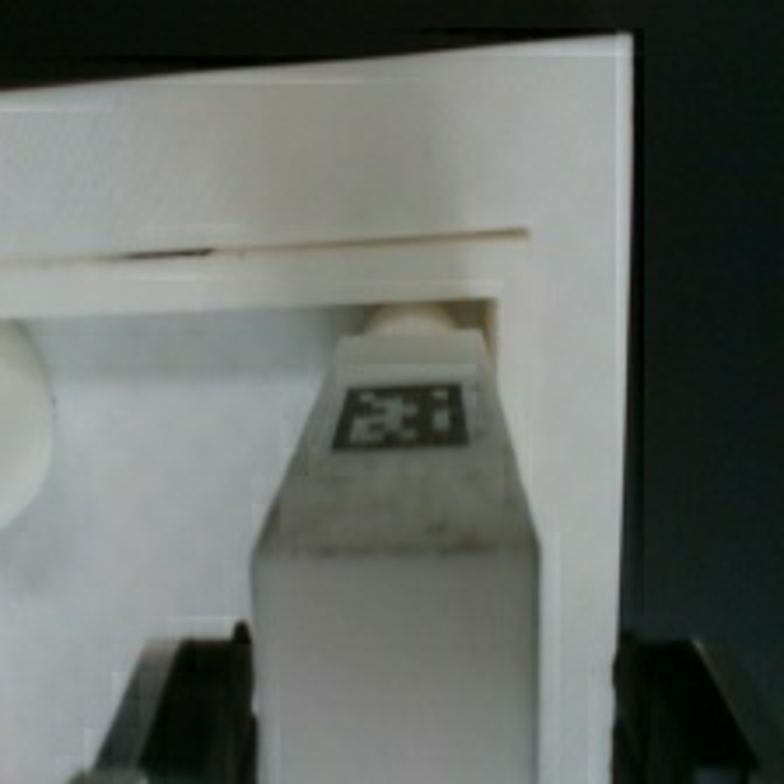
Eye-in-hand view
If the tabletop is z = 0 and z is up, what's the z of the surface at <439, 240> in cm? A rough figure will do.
About 3 cm.
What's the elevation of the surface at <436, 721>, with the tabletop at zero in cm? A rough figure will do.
About 9 cm.
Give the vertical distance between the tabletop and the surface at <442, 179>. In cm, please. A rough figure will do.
About 3 cm.
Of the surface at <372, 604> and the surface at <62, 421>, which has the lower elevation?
The surface at <62, 421>.
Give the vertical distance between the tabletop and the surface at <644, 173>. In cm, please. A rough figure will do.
About 0 cm.
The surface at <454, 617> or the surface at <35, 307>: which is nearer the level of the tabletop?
The surface at <35, 307>.
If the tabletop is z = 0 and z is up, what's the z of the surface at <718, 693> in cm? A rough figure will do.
About 8 cm.
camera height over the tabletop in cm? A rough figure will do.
About 14 cm.
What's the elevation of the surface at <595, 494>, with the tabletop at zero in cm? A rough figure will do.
About 3 cm.
